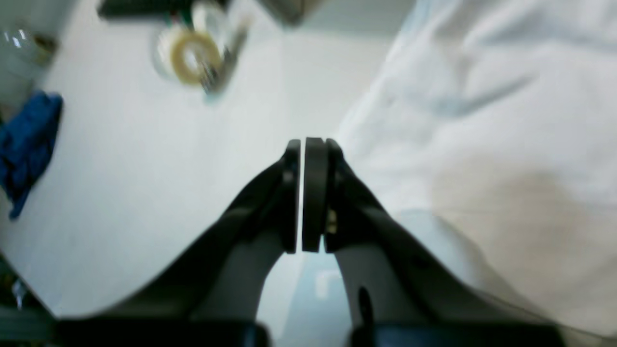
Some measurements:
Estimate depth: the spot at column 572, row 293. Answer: approx. 11.7cm
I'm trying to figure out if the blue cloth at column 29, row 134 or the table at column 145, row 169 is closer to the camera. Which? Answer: the table
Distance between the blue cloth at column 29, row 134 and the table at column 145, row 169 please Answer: approx. 36.0cm
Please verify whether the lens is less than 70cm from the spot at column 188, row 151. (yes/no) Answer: yes
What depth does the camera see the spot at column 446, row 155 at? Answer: approx. 16.1cm
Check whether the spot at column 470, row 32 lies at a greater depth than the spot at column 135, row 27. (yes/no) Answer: no
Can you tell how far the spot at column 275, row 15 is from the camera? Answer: approx. 24.9cm
